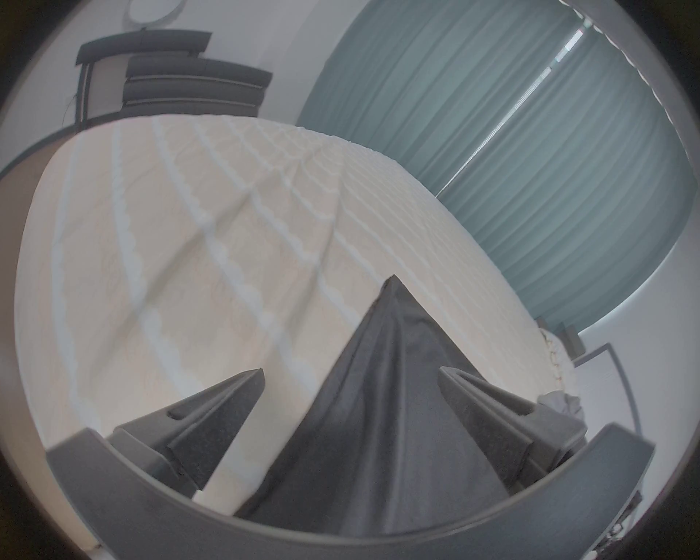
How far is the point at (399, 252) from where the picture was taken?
0.329 m
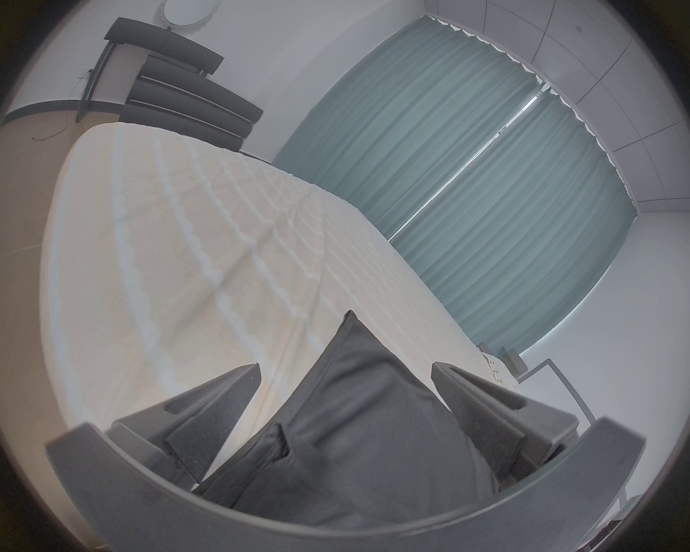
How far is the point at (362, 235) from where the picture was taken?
0.802 m
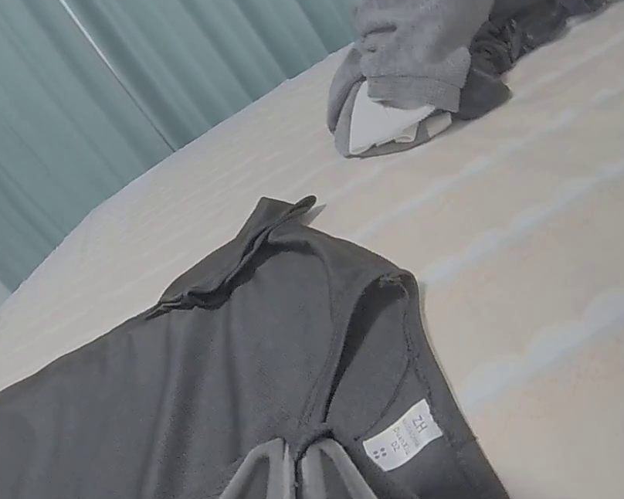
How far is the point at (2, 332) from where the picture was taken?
0.739 m
